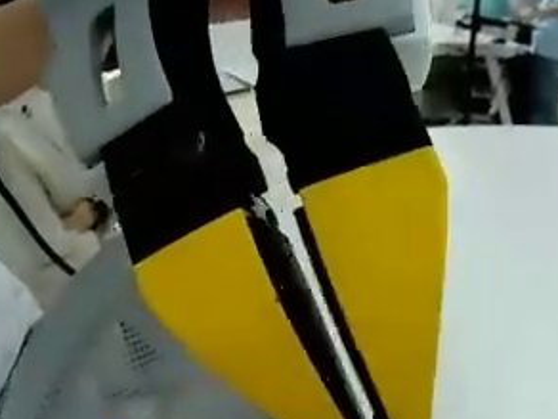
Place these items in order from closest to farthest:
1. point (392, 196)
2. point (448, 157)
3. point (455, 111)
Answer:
point (392, 196) < point (448, 157) < point (455, 111)

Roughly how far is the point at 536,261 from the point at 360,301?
371 millimetres

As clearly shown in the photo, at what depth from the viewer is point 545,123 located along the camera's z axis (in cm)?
188.0

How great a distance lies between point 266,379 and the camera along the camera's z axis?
0.07 meters

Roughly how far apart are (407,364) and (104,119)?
2.81 inches

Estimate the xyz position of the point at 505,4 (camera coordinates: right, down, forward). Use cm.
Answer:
(84.6, -91.7, 136.0)

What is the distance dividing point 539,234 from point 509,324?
0.15m

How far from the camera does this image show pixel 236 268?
0.218 feet

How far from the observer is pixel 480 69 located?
6.485ft

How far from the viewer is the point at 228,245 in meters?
0.07

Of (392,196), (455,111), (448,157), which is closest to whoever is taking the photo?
(392,196)

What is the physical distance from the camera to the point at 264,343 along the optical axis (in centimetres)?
6.7

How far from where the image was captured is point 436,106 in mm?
2369

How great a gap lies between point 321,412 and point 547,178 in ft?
1.85

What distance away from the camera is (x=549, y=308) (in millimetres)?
286

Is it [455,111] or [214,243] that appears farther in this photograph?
[455,111]

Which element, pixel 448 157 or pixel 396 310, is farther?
pixel 448 157

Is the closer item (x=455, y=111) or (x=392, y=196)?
(x=392, y=196)

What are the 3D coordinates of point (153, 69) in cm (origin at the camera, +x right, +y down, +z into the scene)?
(-2.4, -2.5, 6.8)

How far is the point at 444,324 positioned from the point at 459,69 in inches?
82.87

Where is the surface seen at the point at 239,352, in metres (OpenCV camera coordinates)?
(-0.008, 0.024, 0.067)

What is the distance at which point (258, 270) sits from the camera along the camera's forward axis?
0.216 ft

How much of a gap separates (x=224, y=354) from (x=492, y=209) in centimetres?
45.1
